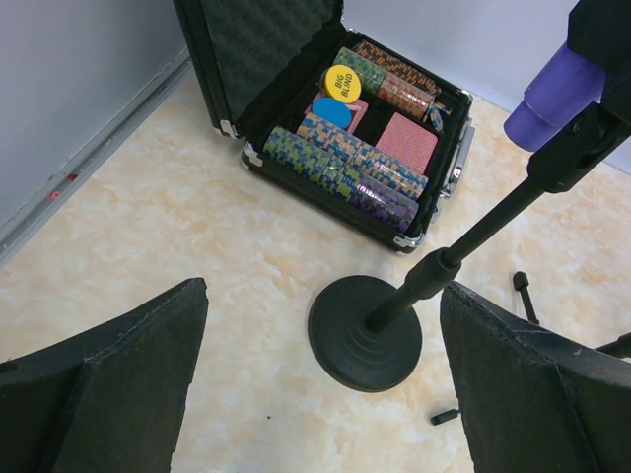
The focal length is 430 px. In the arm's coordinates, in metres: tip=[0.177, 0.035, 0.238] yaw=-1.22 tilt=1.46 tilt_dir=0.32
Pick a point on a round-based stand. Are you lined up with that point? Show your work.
Round-based stand: at (369, 360)
Going straight down, the gripper lands at: (233, 416)
Offset right in the picture ~ 0.111 m
Offset up in the picture ~ 0.051 m
Picture right, in the arm's axes = (cos(yaw), sin(yaw)) = (cos(-1.22), sin(-1.22)) = (0.344, -0.939)
Picture up, in the arm's axes = (-sin(yaw), cos(yaw)) = (0.939, 0.344)
Move = offset right * picture right + offset up * picture up = 0.111 * (0.344, -0.939) + 0.051 * (0.939, 0.344) = (0.086, -0.087) m
New position = tip + move = (0.177, 0.035) + (0.086, -0.087) = (0.263, -0.052) m
Length of the move = sqrt(0.086**2 + (-0.087)**2) = 0.122 m
Lined up (within 0.02 m)? 0.122 >= 0.02, so no
